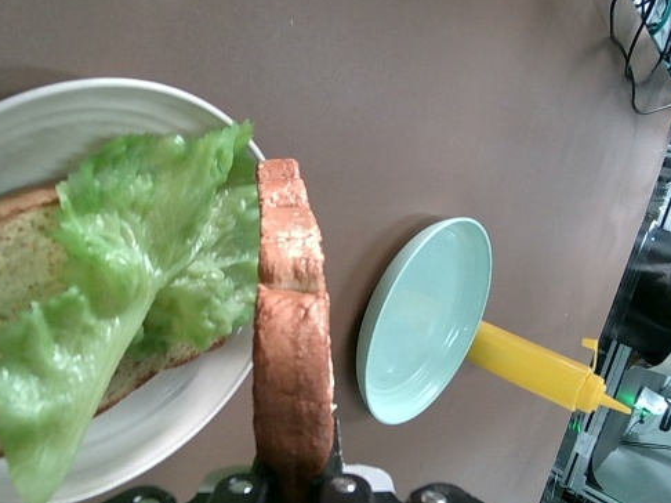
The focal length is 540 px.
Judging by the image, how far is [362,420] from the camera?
494mm

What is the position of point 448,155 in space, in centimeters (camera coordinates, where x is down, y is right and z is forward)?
(-8.2, 9.6, 45.6)

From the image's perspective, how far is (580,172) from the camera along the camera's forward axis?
0.738m

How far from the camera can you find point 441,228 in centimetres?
43.9

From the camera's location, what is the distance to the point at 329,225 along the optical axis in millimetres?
368

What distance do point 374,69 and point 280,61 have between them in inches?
3.29

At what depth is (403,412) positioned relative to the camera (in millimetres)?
498

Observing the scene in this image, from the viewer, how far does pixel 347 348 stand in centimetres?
43.5

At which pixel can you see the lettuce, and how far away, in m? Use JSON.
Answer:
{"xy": [126, 293], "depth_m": 0.210}

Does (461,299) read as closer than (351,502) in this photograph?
No

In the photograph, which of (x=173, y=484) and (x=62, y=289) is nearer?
(x=62, y=289)

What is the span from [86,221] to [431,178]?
30.5 cm

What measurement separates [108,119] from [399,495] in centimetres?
54.8

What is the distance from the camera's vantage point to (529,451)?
1051 mm

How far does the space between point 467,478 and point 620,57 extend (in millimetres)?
635

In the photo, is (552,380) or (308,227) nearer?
(308,227)

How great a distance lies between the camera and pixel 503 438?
2.862ft

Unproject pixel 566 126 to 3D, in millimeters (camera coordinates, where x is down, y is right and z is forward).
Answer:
(-152, 281, 645)
